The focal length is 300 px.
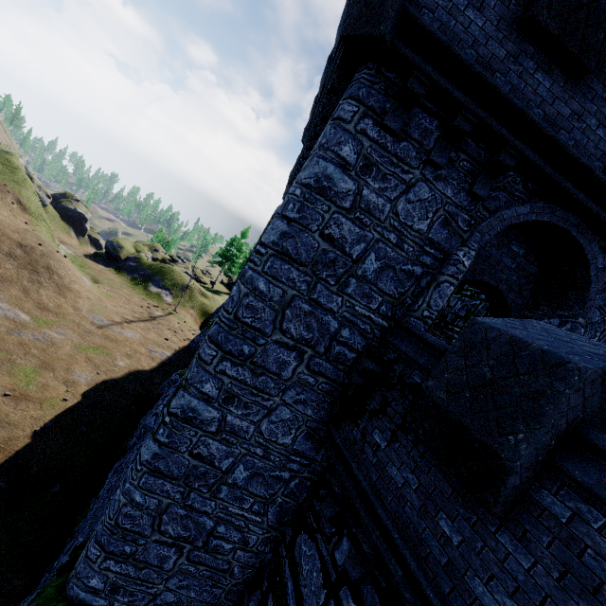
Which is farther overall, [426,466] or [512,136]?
[512,136]

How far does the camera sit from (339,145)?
5.18m

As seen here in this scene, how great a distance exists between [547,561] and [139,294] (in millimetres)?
34731

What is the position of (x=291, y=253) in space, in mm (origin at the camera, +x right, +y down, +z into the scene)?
(-212, -891, 5434)

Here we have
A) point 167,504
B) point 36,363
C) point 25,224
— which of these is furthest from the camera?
point 25,224

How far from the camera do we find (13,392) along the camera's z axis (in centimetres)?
1228

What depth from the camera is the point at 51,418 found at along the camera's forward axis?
12.2 metres

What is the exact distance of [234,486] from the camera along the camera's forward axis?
6.24 m

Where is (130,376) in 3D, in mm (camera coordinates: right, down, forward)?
(-9776, 4151, 17141)

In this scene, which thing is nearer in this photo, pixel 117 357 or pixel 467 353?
pixel 467 353

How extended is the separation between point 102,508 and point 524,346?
1081cm

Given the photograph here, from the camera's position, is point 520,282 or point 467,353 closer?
point 467,353

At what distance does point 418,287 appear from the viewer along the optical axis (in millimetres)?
5836

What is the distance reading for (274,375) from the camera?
19.2 ft

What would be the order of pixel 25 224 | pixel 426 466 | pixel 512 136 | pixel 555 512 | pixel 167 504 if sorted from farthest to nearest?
pixel 25 224, pixel 167 504, pixel 512 136, pixel 426 466, pixel 555 512

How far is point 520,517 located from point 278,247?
4.78 m

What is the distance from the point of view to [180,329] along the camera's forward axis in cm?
2738

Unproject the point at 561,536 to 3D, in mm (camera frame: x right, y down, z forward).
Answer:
(2460, 2225, 2889)

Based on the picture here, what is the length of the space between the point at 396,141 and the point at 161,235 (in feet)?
260

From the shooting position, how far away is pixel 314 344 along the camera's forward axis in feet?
19.1

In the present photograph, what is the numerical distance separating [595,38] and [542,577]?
7000 mm

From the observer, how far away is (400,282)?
18.9 ft

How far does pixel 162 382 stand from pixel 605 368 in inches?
772
